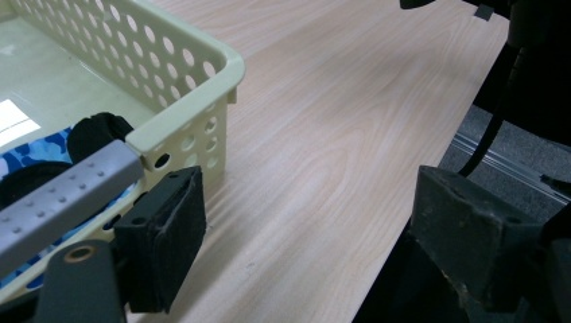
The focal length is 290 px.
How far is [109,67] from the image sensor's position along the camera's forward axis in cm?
21.8

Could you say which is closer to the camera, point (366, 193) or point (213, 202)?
point (213, 202)

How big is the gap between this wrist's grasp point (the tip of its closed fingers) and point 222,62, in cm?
7.0

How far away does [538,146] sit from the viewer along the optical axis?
1.250m

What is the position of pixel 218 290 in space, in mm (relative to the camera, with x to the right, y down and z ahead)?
(-35, 66, 150)

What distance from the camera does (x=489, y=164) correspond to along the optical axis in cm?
112.9

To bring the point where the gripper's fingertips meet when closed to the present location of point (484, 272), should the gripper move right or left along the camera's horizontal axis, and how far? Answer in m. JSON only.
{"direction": "right", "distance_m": 0.035}

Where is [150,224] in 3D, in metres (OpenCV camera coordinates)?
(-0.030, 0.014, 0.064)

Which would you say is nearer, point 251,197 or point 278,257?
point 278,257

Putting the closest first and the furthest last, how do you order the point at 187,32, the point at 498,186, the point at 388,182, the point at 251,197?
1. the point at 187,32
2. the point at 251,197
3. the point at 388,182
4. the point at 498,186

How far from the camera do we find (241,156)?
0.671 feet

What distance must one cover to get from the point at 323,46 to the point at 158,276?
0.294 meters

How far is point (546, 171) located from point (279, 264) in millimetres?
1447

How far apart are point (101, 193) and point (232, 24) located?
271mm

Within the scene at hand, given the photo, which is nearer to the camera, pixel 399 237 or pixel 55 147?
pixel 55 147

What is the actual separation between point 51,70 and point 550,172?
5.099 ft

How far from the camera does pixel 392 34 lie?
348mm

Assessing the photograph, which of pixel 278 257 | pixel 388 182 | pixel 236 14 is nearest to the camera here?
pixel 278 257

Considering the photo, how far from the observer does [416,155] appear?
9.04 inches

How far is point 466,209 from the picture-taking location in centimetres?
7.0

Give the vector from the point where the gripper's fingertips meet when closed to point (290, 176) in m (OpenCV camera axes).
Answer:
(-0.006, 0.003, 0.087)

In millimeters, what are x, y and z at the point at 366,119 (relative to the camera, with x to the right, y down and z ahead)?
(69, -36, 247)

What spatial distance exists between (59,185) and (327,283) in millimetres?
131

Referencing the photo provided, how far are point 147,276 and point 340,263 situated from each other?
4.93 inches

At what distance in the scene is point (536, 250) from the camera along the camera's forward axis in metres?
0.061

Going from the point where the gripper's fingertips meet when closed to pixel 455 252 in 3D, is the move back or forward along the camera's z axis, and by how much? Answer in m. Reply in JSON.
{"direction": "back", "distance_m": 0.040}

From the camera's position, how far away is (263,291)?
153 mm
